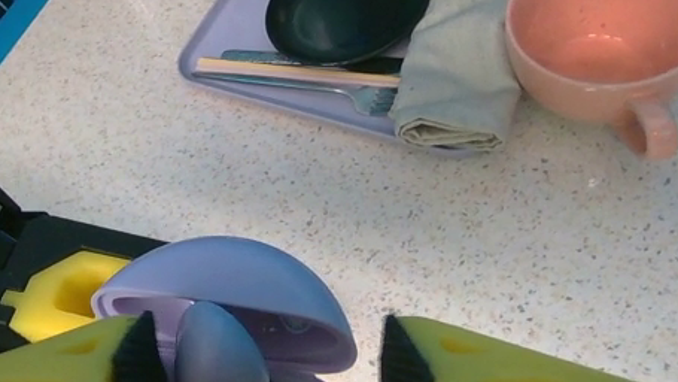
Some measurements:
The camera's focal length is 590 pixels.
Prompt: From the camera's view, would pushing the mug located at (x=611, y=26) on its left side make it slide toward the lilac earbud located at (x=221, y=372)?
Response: no

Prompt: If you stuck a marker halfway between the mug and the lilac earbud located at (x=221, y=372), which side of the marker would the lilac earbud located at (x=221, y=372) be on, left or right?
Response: left

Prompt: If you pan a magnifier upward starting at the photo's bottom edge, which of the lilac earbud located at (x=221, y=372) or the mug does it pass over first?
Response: the lilac earbud

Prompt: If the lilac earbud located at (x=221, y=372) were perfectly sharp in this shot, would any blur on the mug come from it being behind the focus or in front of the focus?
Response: behind the focus

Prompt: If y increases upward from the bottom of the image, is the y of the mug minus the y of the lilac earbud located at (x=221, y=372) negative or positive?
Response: positive

